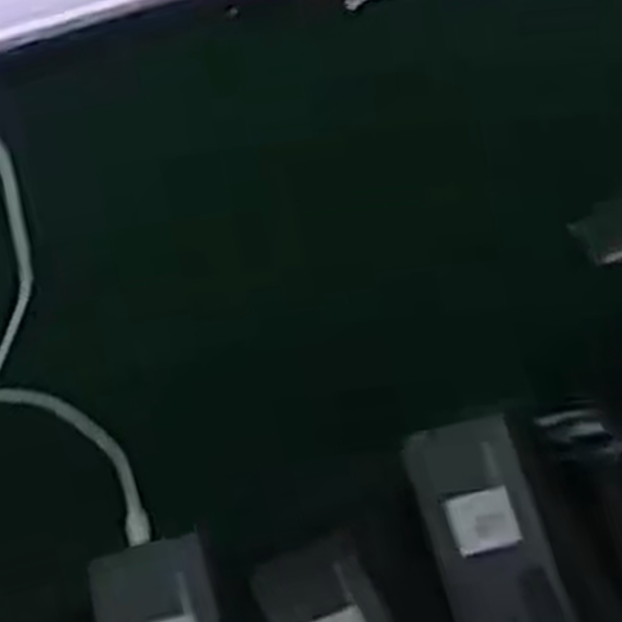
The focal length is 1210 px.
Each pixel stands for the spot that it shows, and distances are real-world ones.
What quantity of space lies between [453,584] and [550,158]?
0.36 metres

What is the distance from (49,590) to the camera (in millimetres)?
777

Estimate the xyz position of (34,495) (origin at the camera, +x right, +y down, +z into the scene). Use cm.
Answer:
(-18.3, 12.2, 80.3)

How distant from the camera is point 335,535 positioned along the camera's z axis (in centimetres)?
81.3

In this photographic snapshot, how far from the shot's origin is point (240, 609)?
786mm

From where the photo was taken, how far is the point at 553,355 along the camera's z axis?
1.01 m

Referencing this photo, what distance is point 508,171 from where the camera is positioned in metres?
0.99

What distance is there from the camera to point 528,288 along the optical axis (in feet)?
3.34

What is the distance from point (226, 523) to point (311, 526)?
0.181 feet

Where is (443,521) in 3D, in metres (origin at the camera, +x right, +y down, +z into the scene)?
(0.084, 0.136, 0.823)

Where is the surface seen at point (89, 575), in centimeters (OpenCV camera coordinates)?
(-14.0, 16.5, 77.0)

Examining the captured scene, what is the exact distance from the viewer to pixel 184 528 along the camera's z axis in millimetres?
799

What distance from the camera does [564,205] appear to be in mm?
1010

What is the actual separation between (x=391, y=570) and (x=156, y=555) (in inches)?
5.96

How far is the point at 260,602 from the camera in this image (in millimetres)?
790
